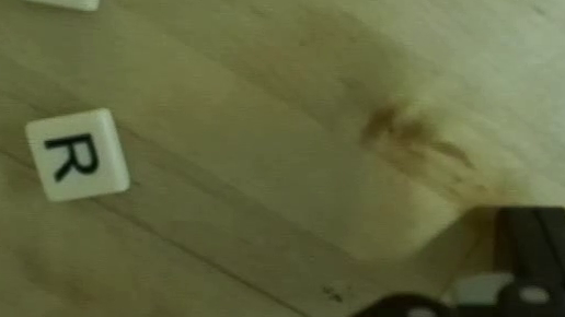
> How distant is the spot at pixel (x=382, y=248) from the spot at pixel (x=229, y=104) (cm)?
They're about 4.7 centimeters apart.
> please estimate depth for the spot at pixel (x=499, y=30)
[cm]
The camera is 16.1 centimeters from the spot at pixel (x=499, y=30).
> Quick one: depth of the spot at pixel (x=234, y=235) (cm)?
I'd say 18.5 centimeters.
